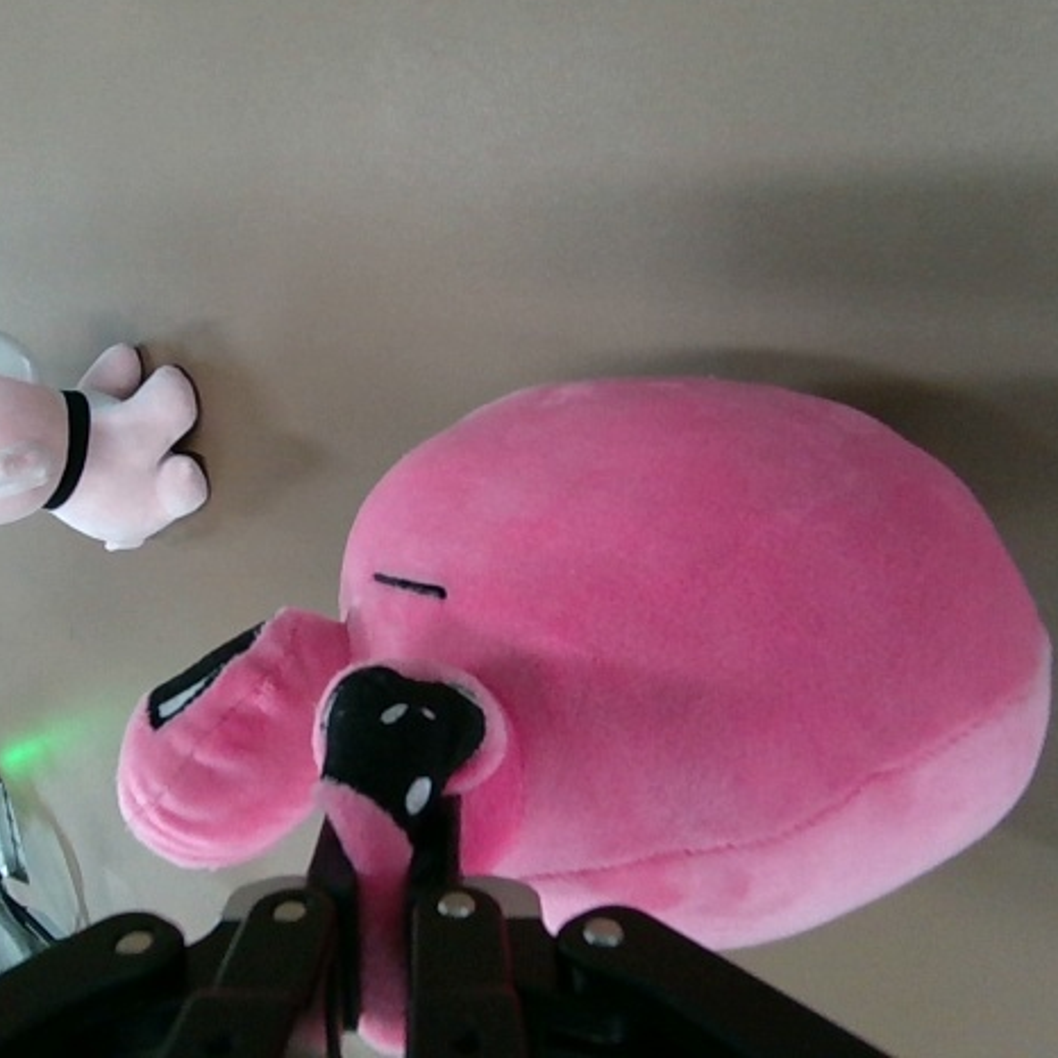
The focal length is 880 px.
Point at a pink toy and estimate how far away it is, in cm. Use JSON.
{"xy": [707, 643], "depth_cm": 18.1}
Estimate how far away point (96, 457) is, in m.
0.510
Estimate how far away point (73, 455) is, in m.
0.499
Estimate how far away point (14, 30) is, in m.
0.548
